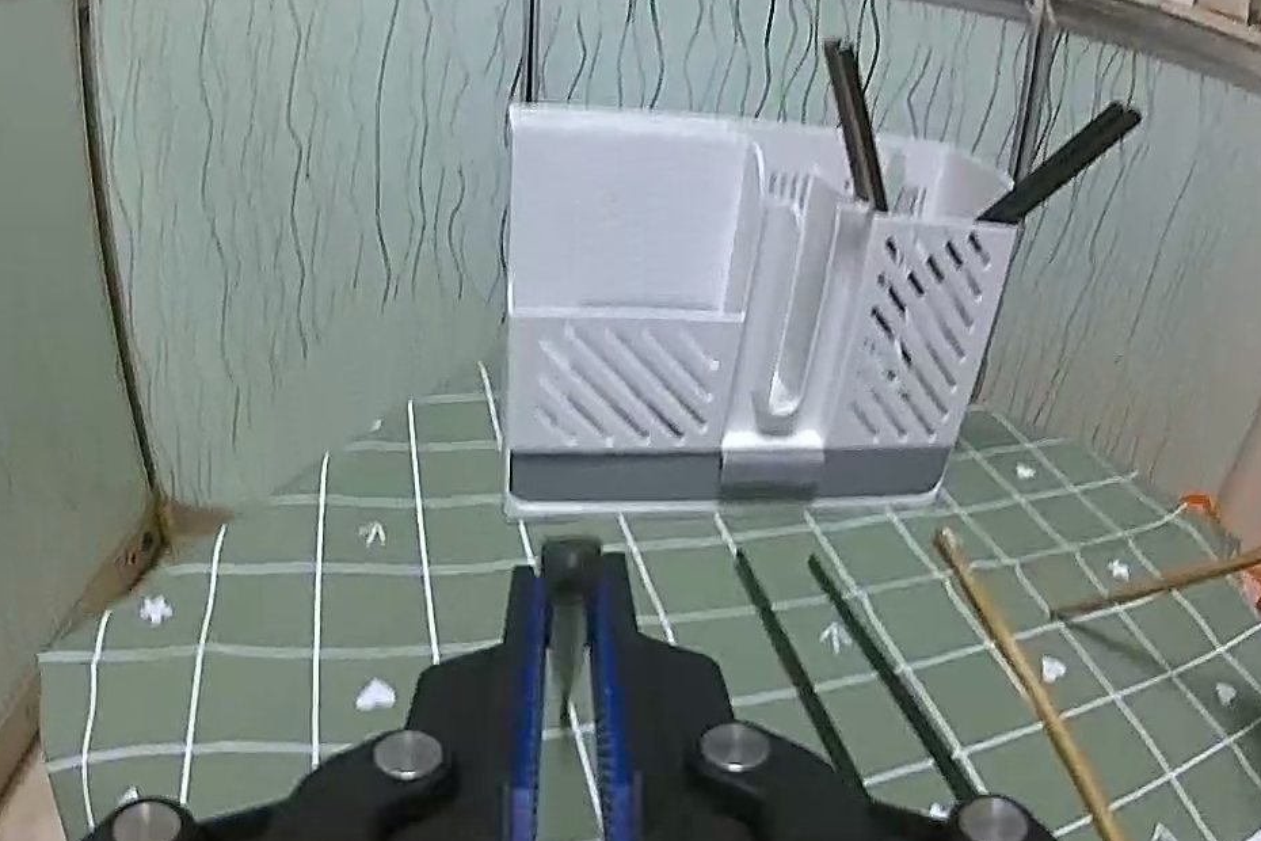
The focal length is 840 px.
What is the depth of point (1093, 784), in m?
0.257
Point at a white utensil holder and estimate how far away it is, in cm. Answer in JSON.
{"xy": [750, 335], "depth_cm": 37.1}
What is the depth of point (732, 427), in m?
0.396
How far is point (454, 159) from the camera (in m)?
0.721
